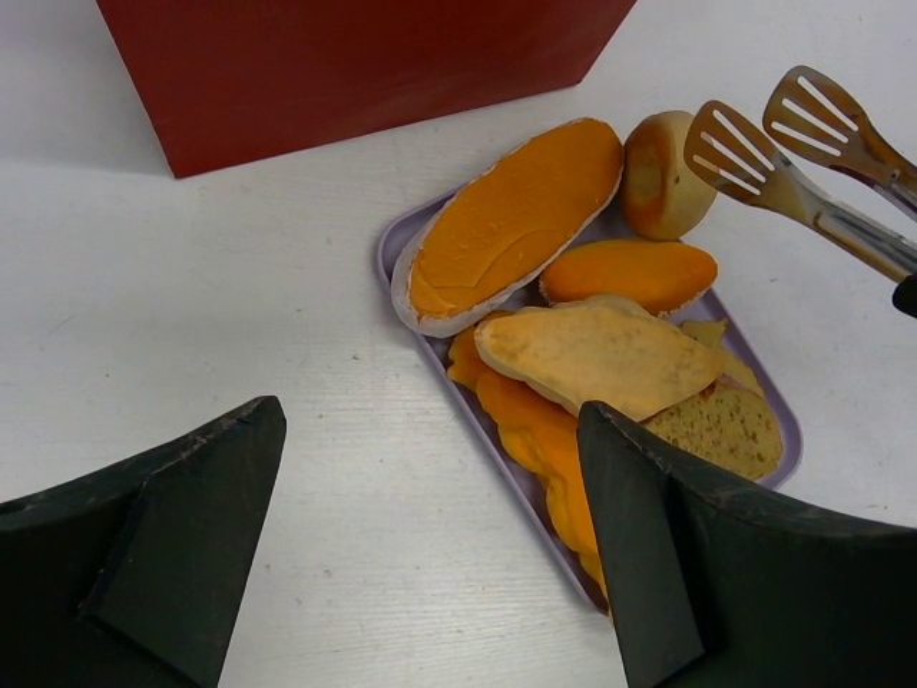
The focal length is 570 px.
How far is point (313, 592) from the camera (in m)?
0.33
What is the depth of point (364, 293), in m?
0.38
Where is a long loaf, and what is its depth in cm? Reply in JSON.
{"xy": [509, 215], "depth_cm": 35.9}
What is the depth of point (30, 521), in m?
0.07
